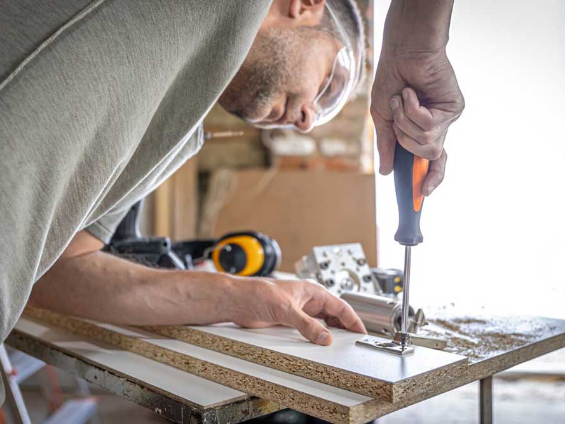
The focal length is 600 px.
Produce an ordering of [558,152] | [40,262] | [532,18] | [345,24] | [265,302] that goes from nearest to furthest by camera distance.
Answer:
[40,262], [265,302], [345,24], [532,18], [558,152]

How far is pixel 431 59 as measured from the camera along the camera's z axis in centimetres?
81

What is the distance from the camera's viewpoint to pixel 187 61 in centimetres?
74

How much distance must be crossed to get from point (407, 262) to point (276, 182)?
2.56m

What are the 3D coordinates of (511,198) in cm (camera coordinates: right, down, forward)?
(92, -5, 240)

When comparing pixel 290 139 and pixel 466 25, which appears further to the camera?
pixel 290 139

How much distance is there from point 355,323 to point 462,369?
22 centimetres

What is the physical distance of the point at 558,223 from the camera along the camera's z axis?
2.80 m

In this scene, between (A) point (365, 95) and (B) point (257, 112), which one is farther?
(A) point (365, 95)

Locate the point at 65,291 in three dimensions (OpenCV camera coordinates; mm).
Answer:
(-399, 146, 1102)

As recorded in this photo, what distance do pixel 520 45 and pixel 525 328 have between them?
128 cm

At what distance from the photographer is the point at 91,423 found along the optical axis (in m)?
2.46

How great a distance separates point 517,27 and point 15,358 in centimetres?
184

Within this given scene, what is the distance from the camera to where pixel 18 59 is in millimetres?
605

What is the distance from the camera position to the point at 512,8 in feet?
4.45

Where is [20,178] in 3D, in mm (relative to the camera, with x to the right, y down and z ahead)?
(-272, -35, 622)

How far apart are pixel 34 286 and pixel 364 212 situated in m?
2.11

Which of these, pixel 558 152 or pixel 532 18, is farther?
pixel 558 152

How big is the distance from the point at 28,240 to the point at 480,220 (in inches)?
68.7

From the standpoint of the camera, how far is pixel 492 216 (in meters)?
2.22

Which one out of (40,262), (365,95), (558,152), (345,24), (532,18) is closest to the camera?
(40,262)

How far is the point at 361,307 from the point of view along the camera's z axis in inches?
40.7

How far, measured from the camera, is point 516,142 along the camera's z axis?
2.19 m
